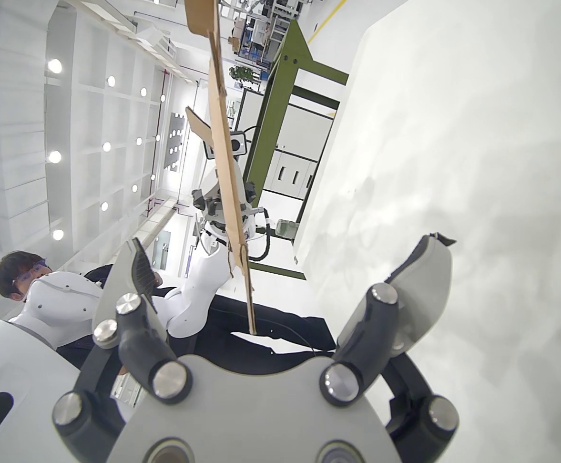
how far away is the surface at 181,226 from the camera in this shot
6.36 m
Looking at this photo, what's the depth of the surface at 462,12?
0.26 m
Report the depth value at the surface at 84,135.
4.65 m
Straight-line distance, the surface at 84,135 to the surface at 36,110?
1.11 m
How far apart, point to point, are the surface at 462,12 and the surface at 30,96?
6.09 m
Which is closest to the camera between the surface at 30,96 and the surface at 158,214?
the surface at 30,96
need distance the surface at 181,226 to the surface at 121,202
1.83 m
